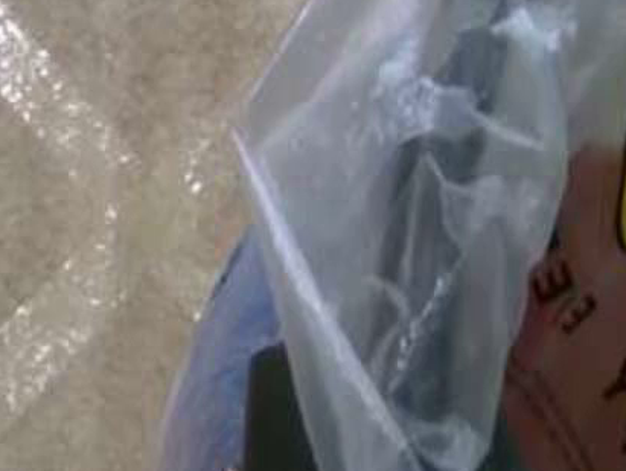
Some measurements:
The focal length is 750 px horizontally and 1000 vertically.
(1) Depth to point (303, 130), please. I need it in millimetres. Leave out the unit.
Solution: 118
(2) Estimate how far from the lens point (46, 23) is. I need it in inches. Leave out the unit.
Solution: 21.4
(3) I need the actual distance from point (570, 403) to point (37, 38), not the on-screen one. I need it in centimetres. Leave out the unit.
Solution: 44.8
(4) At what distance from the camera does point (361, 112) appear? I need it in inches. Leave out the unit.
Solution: 4.6
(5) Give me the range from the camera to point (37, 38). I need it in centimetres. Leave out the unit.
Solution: 53.6
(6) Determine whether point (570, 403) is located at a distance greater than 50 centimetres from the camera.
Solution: No.
